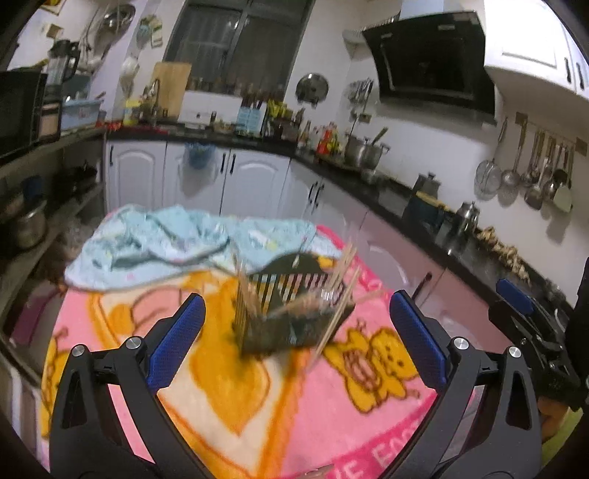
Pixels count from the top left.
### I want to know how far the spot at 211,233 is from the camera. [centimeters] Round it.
~53 cm

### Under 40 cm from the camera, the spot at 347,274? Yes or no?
no

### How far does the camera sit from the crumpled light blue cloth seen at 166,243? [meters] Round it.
~0.48 m

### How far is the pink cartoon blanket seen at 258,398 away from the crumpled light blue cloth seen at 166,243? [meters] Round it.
~0.40 m

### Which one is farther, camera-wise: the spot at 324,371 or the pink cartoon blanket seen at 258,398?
the spot at 324,371

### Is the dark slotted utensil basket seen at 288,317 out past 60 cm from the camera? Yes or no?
no

